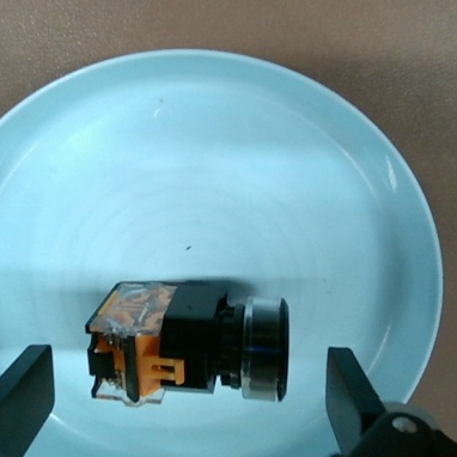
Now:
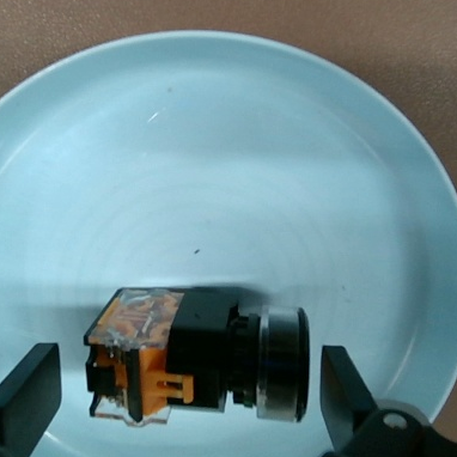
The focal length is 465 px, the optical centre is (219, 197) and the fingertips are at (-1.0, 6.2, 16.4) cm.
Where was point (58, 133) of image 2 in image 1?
[60, 141]
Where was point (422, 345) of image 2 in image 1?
[397, 333]
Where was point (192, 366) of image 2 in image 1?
[183, 351]
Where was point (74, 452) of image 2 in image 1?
[77, 433]
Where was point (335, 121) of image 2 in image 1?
[313, 128]
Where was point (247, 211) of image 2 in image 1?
[234, 210]
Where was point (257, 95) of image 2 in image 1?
[241, 105]
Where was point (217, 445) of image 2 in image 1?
[207, 425]
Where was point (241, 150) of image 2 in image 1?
[228, 155]
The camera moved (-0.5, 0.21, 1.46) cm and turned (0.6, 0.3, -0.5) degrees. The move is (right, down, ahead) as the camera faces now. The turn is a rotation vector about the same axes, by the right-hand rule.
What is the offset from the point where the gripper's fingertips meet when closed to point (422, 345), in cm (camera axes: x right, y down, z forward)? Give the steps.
Same point in image 1: (397, 333)
Lens distortion: small
Without the rotation = (397, 333) rotated by (-0.6, -0.3, 0.5) degrees = (394, 340)
Shift in x = 394 - 422 = -28 px
Pixels from centre = 394 - 219 = 175 px
Depth = (focal length * move right - pixels from centre * move ahead) / shift = (465 * (-0.5) - 175 * 1.46) / (-28) = (-232.5 - 255.5) / (-28) = -488 / (-28) = 17.4 cm
Right of the camera = (x - centre x) * depth / focal length = (422 - 219) * 17.4 / 465 = 7.6 cm
Down from the camera = (y - centre y) * depth / focal length = (345 - 197) * 17.4 / 465 = 5.5 cm
From the fingertips = (right, down, depth) - fingertips = (7.6, 5.5, 17.4) - (-1.0, 6.2, 16.4) = (8.6, -0.7, 1.0) cm
Between the fingers? no
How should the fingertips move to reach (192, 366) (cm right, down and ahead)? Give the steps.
Same point in image 1: (183, 351)
Lens distortion: small
Without the rotation = (183, 351) rotated by (-0.6, -0.3, 0.5) degrees = (179, 356)
Shift in x = 179 - 192 = -13 px
Pixels from centre = 179 - 219 = -40 px
Depth = (focal length * move right - pixels from centre * move ahead) / shift = (465 * (-0.5) - (-40) * 1.46) / (-13) = (-232.5 - (-58.4)) / (-13) = -174.1 / (-13) = 13.4 cm
Right of the camera = (x - centre x) * depth / focal length = (192 - 219) * 13.4 / 465 = -0.8 cm
Down from the camera = (y - centre y) * depth / focal length = (366 - 197) * 13.4 / 465 = 4.9 cm
From the fingertips = (right, down, depth) - fingertips = (-0.8, 4.9, 13.4) - (-1.0, 6.2, 16.4) = (0.2, -1.3, -3.0) cm
Between the fingers? maybe
